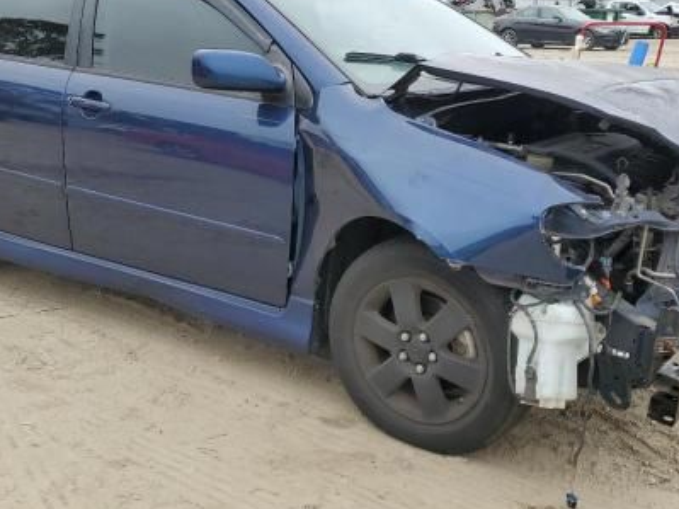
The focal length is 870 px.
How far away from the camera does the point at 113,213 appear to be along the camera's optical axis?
372 centimetres

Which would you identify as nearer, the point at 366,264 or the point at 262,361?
the point at 366,264

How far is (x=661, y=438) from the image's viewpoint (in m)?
3.32

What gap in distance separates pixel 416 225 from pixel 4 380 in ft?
6.30

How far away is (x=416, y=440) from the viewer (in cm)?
310

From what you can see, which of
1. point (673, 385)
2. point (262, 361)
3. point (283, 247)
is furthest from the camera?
point (262, 361)

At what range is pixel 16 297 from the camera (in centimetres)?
451

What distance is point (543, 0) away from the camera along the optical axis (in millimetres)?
46929

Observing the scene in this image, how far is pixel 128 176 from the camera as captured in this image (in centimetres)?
361

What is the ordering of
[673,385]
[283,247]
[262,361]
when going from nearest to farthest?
[673,385]
[283,247]
[262,361]

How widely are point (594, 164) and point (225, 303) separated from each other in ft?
4.94

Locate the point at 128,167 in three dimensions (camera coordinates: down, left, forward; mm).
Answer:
(-363, 884, 3596)

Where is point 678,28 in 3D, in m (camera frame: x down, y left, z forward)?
(-9.43, -14.08, 36.07)

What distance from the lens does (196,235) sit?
3472 millimetres

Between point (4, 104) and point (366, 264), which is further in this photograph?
point (4, 104)

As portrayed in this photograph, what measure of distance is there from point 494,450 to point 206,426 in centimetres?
106

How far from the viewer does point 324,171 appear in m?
3.10

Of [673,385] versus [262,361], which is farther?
[262,361]

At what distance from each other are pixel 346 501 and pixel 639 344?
1.04 metres

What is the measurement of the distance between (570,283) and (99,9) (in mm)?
2401

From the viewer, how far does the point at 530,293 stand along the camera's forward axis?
107 inches

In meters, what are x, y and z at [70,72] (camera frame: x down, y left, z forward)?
(-0.81, 1.20, 3.81)

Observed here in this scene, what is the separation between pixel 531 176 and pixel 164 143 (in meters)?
1.51
